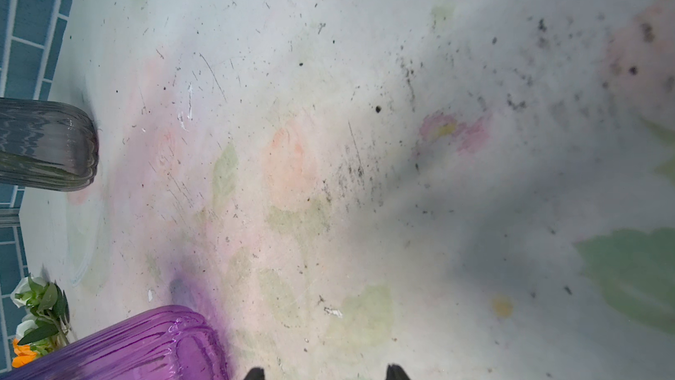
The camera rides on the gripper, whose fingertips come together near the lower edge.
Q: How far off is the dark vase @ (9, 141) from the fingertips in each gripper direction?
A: Left 13.8 inches; up 0.7 inches; forward 10.0 inches
